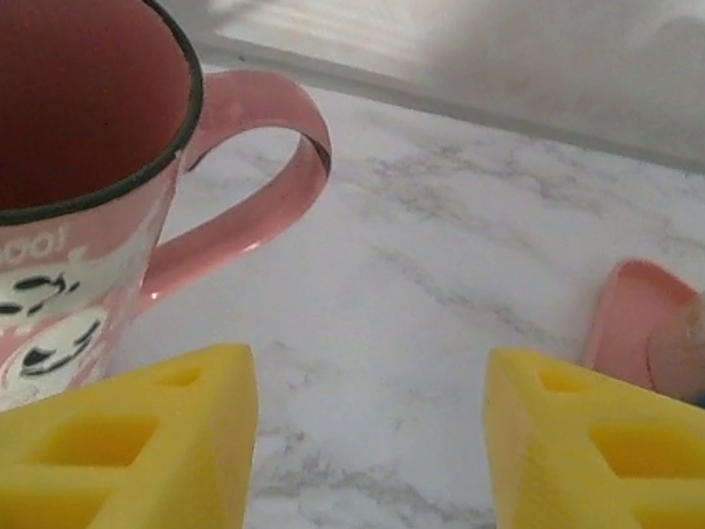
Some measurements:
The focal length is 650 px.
[request] To avoid the handle at (241, 98), does the gripper go right or left?
(1) left (2) right
[reply] (2)
[request] Considering only down and up in the image, which one brings the gripper closer to the handle at (241, 98)?
(1) up (2) down
[reply] (1)
[request] Would advancing the gripper 5 inches along its pointing direction leave the fingertips short of the point level with the handle at (241, 98)?
(1) No (2) Yes
[reply] (1)
